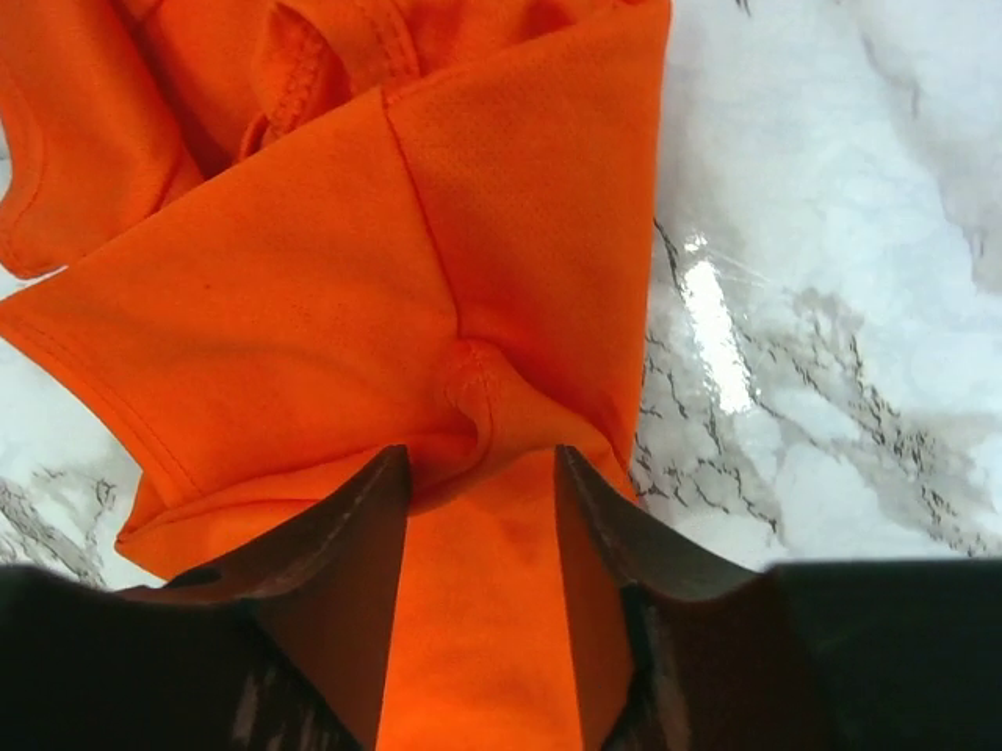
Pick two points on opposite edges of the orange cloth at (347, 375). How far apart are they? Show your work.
Physical size ≈ 16.8 cm
Edges: (54, 375), (639, 375)
Apparent size = 639 - 54 = 585 px
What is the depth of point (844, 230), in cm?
15.7
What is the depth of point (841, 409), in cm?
17.8
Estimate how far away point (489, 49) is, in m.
0.121
